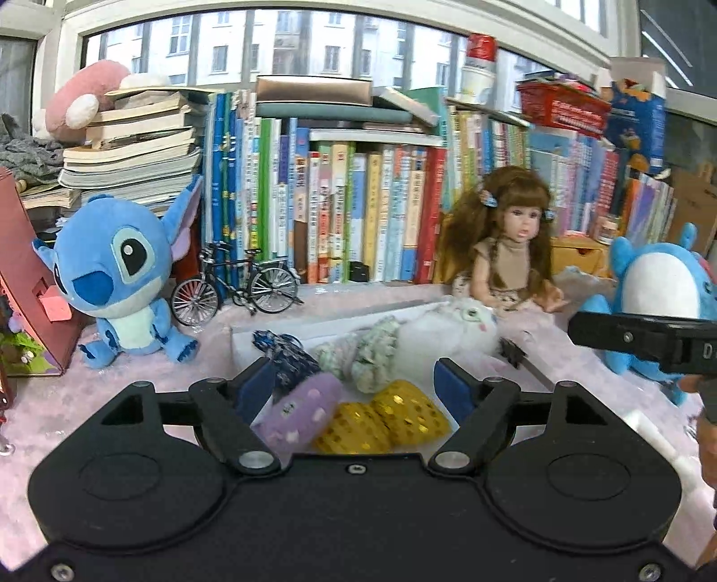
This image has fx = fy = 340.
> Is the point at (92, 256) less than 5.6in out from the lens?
no
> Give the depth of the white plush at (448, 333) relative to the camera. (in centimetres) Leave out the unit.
35.0
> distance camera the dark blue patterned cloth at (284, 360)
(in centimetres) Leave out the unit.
30.3
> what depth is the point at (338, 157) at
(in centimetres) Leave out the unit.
45.9
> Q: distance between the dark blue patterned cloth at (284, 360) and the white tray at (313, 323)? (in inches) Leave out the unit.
3.9
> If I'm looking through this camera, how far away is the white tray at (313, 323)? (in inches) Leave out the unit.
15.6
